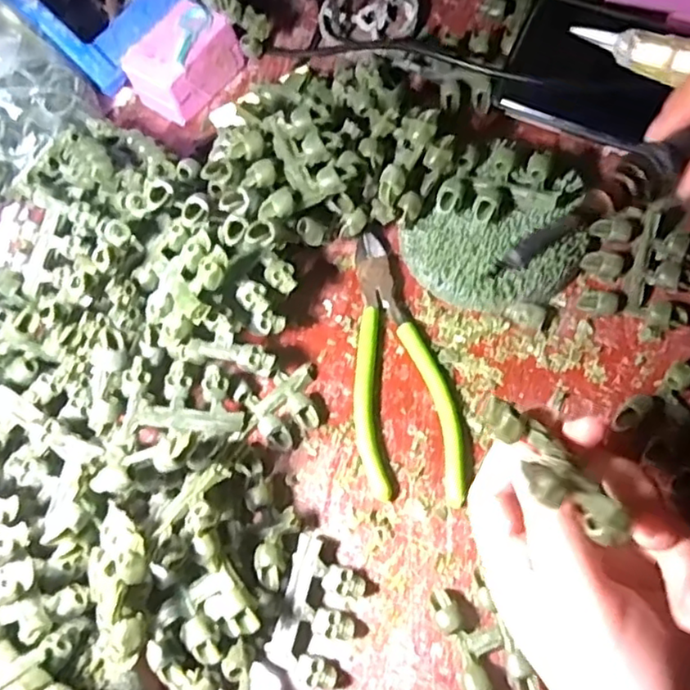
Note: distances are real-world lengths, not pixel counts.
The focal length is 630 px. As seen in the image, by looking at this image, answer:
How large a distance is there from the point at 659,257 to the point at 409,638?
239 millimetres

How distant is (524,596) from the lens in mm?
230

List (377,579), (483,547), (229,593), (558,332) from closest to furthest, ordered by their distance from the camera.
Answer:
(483,547)
(229,593)
(377,579)
(558,332)

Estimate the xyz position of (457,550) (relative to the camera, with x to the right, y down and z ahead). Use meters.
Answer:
(0.056, 0.101, 0.305)

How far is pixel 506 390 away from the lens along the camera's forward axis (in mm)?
335

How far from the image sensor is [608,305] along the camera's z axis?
332 mm

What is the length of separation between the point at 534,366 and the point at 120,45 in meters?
0.346

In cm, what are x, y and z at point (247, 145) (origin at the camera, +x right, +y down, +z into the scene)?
(-5.1, -10.6, 34.5)

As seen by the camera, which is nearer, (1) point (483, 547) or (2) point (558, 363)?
(1) point (483, 547)

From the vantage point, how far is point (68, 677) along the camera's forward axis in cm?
28.0

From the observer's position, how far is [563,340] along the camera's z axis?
339 mm

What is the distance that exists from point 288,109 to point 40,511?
286 mm

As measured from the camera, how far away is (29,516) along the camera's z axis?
319mm

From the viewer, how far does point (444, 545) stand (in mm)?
308

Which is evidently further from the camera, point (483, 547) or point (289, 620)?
point (289, 620)

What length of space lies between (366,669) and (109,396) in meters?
0.184

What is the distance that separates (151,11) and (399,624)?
42.0 cm

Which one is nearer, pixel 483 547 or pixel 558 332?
pixel 483 547

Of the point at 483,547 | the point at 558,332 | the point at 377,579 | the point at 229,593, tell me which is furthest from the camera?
the point at 558,332

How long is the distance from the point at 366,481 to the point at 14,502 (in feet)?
0.555

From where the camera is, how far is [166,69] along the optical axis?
423 mm

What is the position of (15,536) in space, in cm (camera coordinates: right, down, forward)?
(-14.7, 8.6, 28.7)

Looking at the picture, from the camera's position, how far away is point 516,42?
1.303 ft
